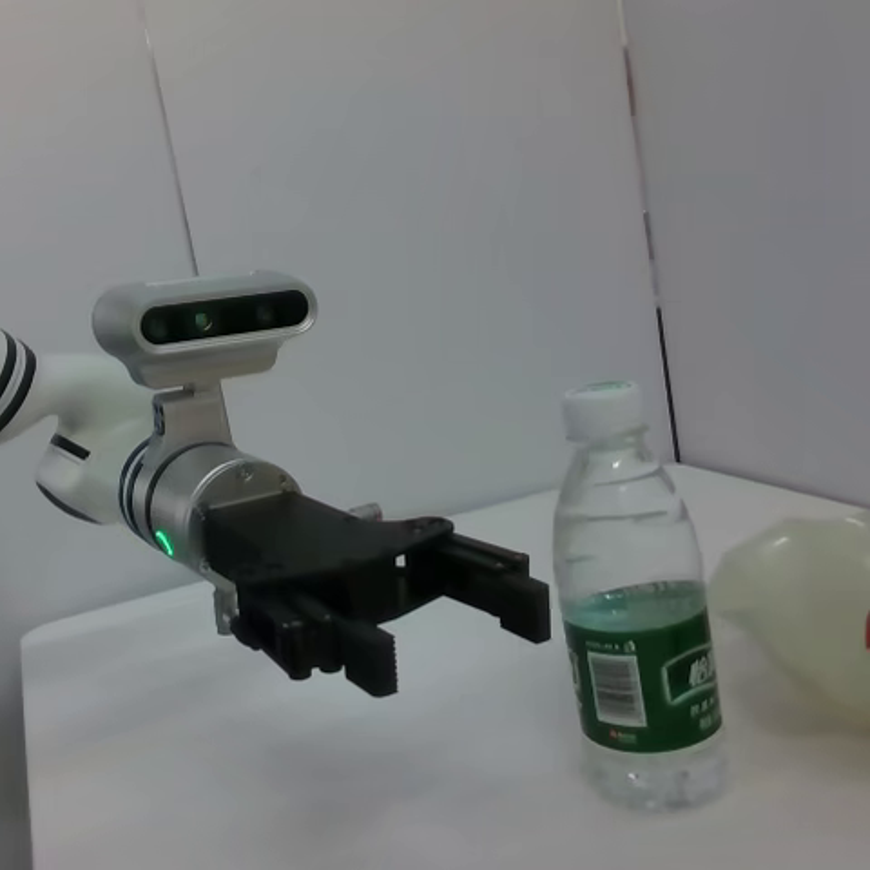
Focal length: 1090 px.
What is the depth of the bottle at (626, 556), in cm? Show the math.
Physical span ≈ 17.9 cm
Endpoints: (601, 385), (664, 810)
Span in pixels = √((664 - 601)² + (810 - 385)²) = 430 px
Depth = focal length × physical span / span in pixels = 1090 × 17.9 / 430 = 45.4 cm
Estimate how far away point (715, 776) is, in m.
0.464
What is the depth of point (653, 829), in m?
0.453
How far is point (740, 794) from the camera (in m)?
0.466
